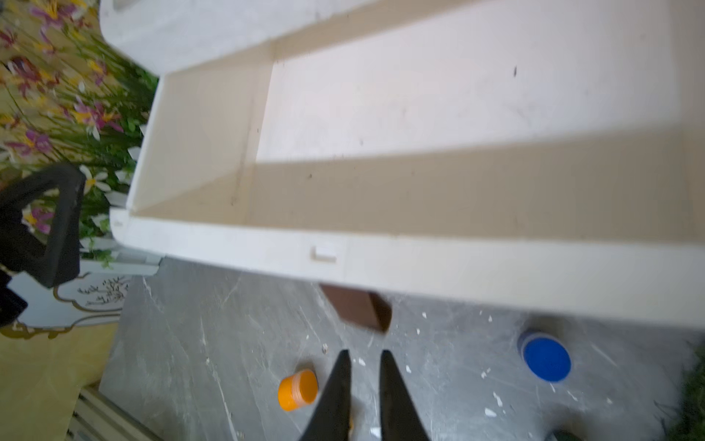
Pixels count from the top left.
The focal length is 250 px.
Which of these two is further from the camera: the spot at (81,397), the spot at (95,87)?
I'd go with the spot at (81,397).
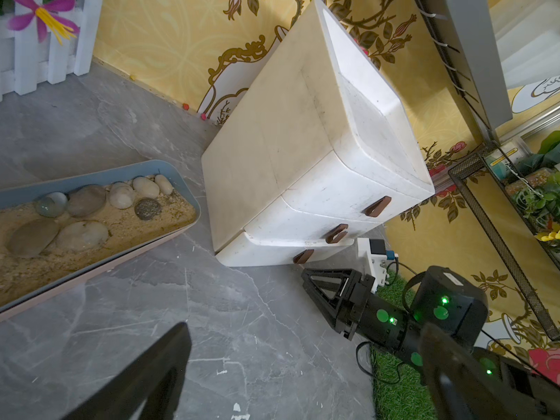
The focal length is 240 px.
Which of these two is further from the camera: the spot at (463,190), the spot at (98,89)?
I'd go with the spot at (463,190).
